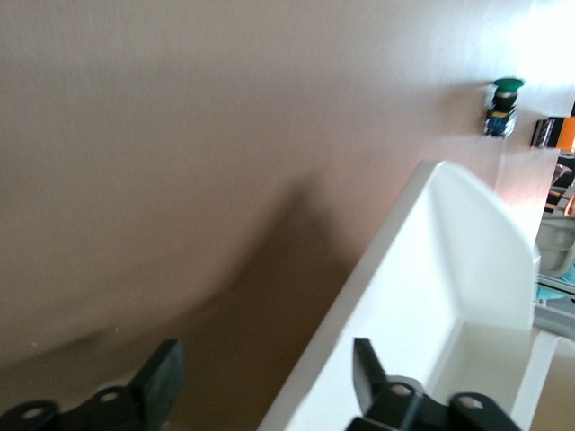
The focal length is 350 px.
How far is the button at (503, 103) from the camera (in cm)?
43.8
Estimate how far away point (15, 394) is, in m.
0.141
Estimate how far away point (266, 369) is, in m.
0.260
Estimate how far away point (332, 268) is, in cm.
29.1
